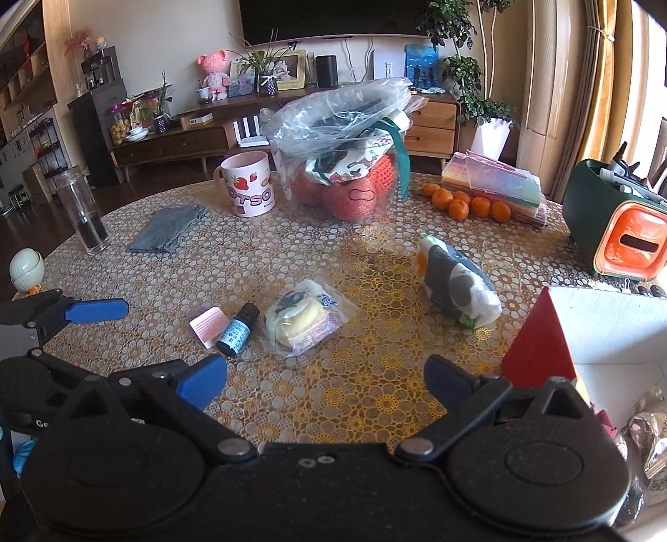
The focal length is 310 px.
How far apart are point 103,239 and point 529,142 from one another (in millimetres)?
1852

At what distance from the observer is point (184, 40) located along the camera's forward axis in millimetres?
1513

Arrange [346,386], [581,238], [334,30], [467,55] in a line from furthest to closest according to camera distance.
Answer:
1. [334,30]
2. [467,55]
3. [581,238]
4. [346,386]

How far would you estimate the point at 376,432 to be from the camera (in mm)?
242

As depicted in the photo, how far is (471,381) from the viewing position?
0.293 feet

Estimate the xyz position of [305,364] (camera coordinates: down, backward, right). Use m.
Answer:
(0.078, -0.299, -0.021)

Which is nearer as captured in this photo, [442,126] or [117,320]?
[117,320]

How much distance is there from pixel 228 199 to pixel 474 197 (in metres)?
0.46

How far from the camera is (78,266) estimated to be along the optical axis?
47.3 cm

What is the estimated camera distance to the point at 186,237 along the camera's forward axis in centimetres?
49.1

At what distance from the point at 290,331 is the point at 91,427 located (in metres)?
0.23

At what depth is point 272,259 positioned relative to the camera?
42.5cm

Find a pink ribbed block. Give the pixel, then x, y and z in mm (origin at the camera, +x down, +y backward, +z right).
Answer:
(208, 325), at (47, -335, -135)

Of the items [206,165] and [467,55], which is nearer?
[467,55]

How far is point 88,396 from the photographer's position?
0.07 m

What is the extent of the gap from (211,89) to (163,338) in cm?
205.7

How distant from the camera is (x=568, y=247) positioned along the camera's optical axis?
40.1 centimetres

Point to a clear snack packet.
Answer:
(302, 322)

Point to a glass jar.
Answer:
[81, 210]

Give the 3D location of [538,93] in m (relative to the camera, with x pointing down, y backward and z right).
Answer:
(-0.975, -1.078, 1.078)

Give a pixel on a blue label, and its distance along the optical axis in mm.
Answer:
(236, 329), 308 mm
